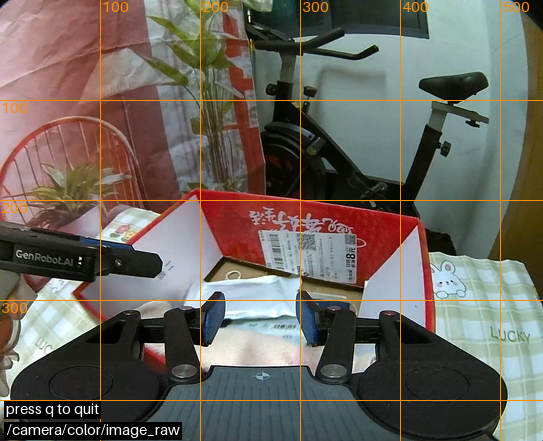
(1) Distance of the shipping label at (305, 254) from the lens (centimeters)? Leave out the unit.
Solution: 33.1
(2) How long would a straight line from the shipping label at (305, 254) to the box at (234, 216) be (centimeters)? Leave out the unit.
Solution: 10.9
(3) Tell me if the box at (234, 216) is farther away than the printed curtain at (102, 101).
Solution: no
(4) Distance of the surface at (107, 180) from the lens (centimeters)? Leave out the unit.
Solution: 56.7
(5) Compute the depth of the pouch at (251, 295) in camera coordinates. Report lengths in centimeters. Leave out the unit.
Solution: 32.6
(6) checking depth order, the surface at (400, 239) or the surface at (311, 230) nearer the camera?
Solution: surface at (400, 239)
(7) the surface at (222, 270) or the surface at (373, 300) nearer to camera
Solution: surface at (373, 300)
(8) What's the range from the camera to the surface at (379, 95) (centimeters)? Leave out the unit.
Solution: 89.9
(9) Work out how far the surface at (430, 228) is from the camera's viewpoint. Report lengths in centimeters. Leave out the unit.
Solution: 104.4
